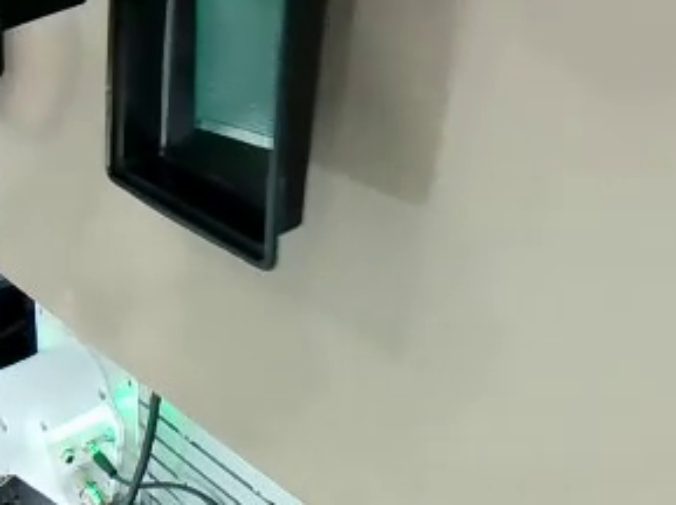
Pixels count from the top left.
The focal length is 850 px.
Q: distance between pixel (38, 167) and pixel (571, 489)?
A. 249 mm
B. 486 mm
B.
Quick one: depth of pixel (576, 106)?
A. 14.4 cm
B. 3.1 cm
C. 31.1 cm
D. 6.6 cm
C.
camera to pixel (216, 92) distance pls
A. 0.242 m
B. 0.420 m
B.
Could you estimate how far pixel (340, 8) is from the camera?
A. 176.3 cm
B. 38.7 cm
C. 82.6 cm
B.
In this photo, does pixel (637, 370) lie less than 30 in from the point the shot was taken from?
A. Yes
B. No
A.
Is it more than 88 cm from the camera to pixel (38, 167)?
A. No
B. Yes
A.
